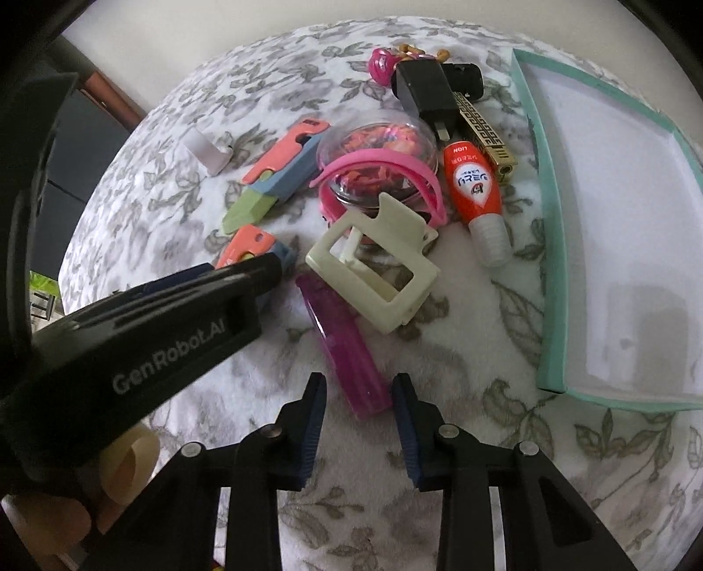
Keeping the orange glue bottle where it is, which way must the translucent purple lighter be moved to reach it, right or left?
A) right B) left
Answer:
A) right
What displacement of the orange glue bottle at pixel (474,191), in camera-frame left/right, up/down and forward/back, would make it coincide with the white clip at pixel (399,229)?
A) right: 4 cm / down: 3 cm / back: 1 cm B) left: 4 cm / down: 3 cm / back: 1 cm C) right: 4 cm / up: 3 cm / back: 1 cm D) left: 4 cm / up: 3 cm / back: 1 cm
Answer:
B) left: 4 cm / down: 3 cm / back: 1 cm
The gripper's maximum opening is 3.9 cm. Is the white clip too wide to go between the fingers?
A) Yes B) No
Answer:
A) Yes
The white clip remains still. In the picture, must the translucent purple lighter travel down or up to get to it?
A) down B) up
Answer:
B) up
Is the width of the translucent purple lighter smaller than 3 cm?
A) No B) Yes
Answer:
B) Yes
